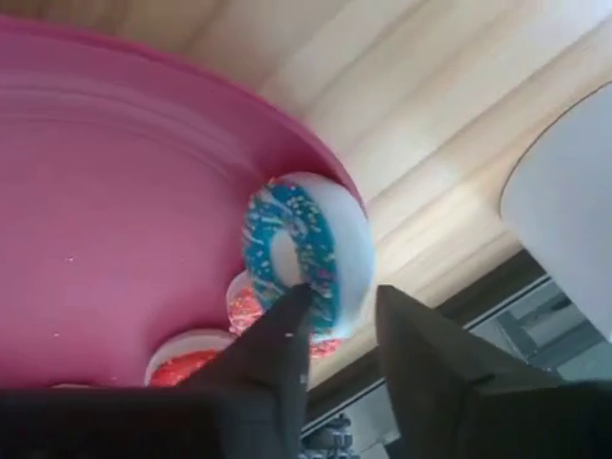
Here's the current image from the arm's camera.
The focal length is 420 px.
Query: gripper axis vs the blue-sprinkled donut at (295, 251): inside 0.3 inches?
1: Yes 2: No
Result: 2
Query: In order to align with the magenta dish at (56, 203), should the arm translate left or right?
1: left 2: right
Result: 1
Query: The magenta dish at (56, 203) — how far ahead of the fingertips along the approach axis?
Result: 0.3 inches.
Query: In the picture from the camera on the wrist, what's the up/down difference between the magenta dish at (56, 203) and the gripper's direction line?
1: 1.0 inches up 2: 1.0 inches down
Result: 1
